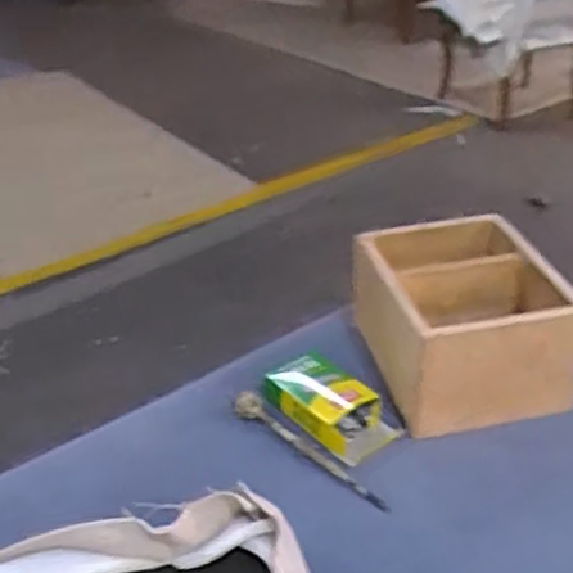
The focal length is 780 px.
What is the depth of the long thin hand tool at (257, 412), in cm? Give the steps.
Opposite edges: (232, 402), (387, 506)
Physical span parallel to the image plane ≈ 19.2 cm
Apparent span = √((387 − 232)² + (506 − 402)²) = 187 px
Depth = focal length × physical span ÷ apparent span = 780 × 19.2 ÷ 187 = 80.1 cm
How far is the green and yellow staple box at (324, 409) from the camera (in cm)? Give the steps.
Opposite edges: (282, 365), (383, 447)
Physical span parallel to the image plane ≈ 14.2 cm
Apparent span = √((383 − 282)² + (447 − 365)²) = 130 px
Depth = focal length × physical span ÷ apparent span = 780 × 14.2 ÷ 130 = 85.2 cm
